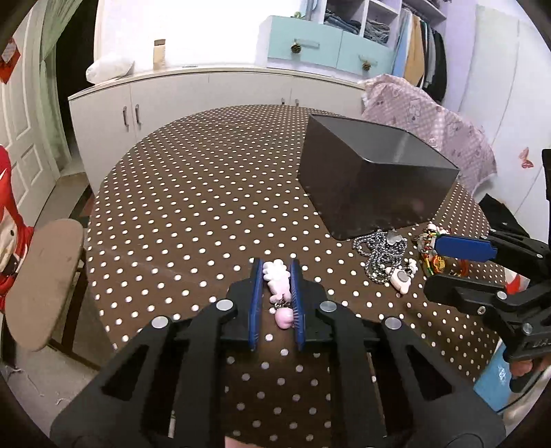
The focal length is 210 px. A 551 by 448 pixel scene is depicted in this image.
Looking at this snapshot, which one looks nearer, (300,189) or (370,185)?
(370,185)

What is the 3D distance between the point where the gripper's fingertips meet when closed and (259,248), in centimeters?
2.0

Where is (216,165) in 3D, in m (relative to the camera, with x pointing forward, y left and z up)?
(0.217, 0.065, 0.051)

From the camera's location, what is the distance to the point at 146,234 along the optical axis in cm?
13.5

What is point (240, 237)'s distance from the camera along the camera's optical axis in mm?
148

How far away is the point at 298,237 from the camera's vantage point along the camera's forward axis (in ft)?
0.51

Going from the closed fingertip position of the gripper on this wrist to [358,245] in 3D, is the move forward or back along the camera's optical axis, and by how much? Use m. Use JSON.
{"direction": "forward", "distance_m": 0.023}

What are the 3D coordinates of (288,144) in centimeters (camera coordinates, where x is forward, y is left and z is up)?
(27.9, -1.6, 9.3)

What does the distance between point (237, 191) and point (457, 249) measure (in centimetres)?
19.7

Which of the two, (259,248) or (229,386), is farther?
(259,248)

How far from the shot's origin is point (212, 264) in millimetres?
128

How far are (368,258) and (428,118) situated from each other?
86.6 cm

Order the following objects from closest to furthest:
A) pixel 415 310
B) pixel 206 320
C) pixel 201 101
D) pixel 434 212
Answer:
pixel 206 320
pixel 415 310
pixel 434 212
pixel 201 101

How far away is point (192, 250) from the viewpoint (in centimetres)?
13.3

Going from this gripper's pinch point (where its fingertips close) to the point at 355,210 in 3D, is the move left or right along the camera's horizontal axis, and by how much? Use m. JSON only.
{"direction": "right", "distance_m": 0.053}

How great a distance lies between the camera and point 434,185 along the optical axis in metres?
0.15

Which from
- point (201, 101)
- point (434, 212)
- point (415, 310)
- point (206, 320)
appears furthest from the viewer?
point (201, 101)

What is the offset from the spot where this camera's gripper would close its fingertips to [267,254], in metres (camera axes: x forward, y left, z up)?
(0.009, 0.006, 0.007)

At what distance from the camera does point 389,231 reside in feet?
0.52

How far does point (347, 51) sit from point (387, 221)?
112.7cm

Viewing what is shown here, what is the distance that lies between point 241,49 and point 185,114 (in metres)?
0.63

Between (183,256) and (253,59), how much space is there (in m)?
1.38

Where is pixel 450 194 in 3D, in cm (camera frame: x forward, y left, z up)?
(25.1, -27.2, 2.9)

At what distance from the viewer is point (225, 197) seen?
0.18 meters

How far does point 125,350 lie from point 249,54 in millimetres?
1450

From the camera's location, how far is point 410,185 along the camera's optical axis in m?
0.14

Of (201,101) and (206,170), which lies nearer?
(206,170)
